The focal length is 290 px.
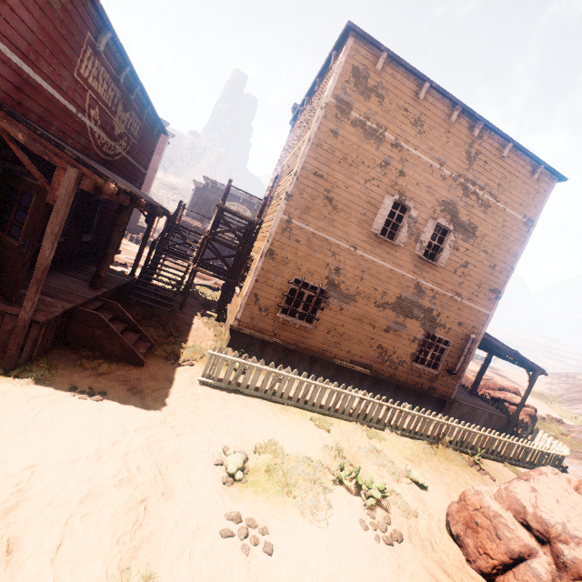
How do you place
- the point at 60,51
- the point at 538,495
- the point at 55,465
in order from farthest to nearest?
the point at 60,51, the point at 538,495, the point at 55,465

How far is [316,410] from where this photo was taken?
821 cm

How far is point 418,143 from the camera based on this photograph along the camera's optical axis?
10.3 meters

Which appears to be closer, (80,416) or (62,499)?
(62,499)

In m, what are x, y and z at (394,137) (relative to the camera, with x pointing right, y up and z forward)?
(3.56, 5.29, 10.05)

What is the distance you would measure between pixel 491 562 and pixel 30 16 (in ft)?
39.5

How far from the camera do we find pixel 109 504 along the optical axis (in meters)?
3.54

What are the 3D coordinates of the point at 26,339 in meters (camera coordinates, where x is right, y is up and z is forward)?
(-4.60, -0.85, 5.06)

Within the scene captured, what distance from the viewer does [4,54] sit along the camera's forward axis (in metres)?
4.82

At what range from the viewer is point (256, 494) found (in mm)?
4574

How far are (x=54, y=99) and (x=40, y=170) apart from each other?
5.14 ft

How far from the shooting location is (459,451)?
32.4 feet

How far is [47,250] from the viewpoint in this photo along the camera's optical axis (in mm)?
4777

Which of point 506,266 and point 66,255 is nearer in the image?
point 66,255

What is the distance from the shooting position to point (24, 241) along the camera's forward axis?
5.22 m

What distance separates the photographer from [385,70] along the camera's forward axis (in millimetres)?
9586

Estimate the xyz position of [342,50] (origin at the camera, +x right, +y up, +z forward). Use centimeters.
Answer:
(167, 783, 948)

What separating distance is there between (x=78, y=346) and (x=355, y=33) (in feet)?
38.9

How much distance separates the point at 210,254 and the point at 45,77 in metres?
26.4

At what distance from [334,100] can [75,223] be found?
9.13 meters

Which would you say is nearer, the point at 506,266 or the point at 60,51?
the point at 60,51

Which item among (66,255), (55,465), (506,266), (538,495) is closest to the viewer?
(55,465)

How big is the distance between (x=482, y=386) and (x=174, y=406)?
19.6 metres
